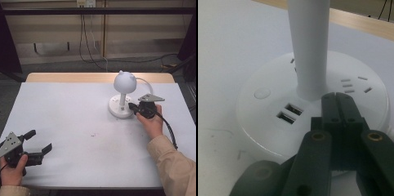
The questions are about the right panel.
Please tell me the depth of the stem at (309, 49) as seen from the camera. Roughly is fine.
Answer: 0.10 meters
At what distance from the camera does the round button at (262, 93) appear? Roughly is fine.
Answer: 0.14 meters
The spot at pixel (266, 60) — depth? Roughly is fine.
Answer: 0.22 meters
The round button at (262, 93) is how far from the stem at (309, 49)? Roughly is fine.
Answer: 0.06 meters
